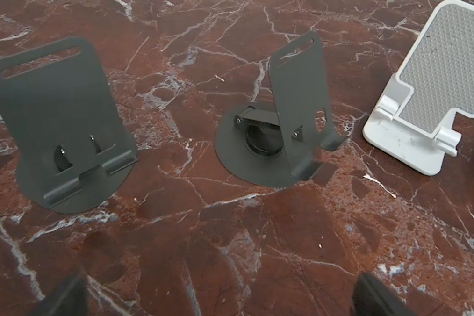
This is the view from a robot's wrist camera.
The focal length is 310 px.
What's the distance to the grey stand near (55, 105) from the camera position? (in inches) 7.2 in
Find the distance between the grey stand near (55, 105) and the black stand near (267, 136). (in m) 0.160 m
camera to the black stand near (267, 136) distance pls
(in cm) 26.5 cm
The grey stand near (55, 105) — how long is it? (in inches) 4.3 in
